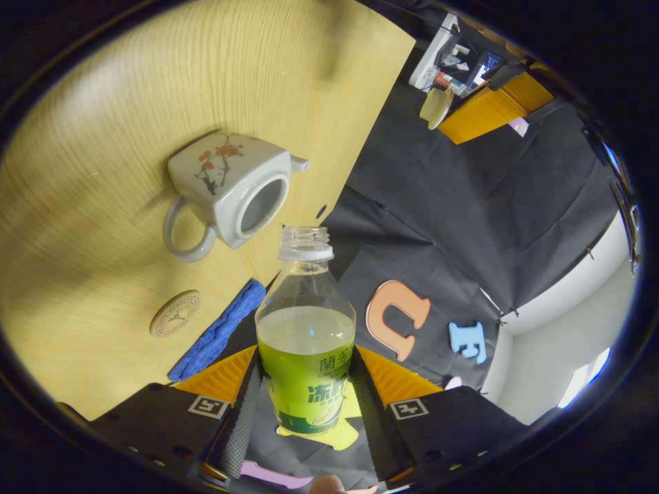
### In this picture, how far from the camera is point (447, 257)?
approx. 103.8 cm

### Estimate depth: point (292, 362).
approx. 9.6 cm

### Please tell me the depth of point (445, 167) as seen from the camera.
approx. 93.6 cm

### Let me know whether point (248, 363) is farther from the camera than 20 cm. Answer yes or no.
no

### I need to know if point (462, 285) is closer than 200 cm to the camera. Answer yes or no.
yes

